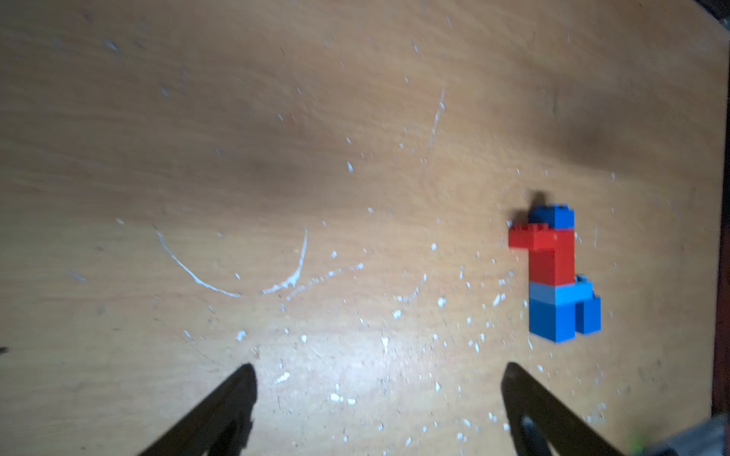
What is the distance between the camera and the giraffe at [554, 272]?
Answer: The depth is 278 mm.
I'd like the distance from the camera to point [169, 223].
Answer: 174 mm, roughly.
I need to know which of point [379, 254] and point [560, 425] is farther from the camera.
Answer: Point [379, 254] is farther.
Tell me whether point [459, 404] is closer to the camera than point [291, 37].
Answer: no
I'm wondering how far point [379, 254] is from the giraffe at [554, 272].
Answer: It's about 196 mm.
Would point [261, 396] be more than 360 mm from the camera in this shot?
Answer: no
